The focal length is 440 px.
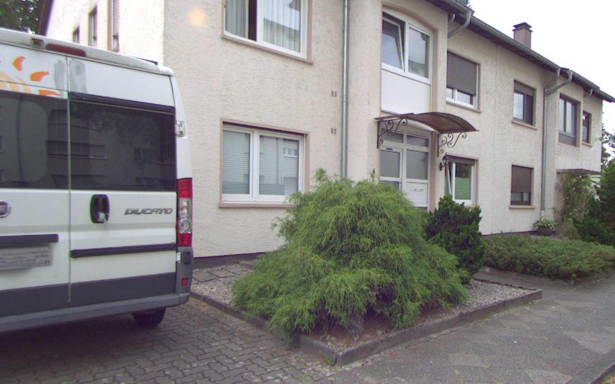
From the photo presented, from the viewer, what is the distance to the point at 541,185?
15600mm

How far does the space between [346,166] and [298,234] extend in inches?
175

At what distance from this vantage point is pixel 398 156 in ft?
31.8

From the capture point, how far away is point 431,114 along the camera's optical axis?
10172mm

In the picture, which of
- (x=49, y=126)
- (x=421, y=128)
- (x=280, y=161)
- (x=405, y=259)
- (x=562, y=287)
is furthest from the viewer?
(x=421, y=128)

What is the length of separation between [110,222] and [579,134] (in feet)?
61.0

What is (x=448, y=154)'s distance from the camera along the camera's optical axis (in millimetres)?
11940

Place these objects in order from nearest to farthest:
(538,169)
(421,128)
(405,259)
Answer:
(405,259) → (421,128) → (538,169)

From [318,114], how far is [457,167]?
7.46 m

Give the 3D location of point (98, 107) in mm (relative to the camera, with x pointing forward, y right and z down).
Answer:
(3572, -1662, -651)

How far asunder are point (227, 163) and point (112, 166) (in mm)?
4203

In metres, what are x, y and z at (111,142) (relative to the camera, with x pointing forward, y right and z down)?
(3.62, -1.59, -0.38)

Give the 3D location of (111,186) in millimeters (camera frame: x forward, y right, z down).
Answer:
(3605, -1590, -41)

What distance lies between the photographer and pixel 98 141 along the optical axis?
3.55 metres

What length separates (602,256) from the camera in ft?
24.5

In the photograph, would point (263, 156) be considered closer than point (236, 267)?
No

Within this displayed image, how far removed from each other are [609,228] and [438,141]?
562 centimetres

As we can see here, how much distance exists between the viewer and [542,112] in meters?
15.6

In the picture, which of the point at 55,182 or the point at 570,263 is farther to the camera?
the point at 570,263

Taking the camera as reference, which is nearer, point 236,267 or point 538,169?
point 236,267

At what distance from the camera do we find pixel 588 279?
24.7ft

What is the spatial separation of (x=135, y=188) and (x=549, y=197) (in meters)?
15.8

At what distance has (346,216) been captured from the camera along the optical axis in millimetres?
4428
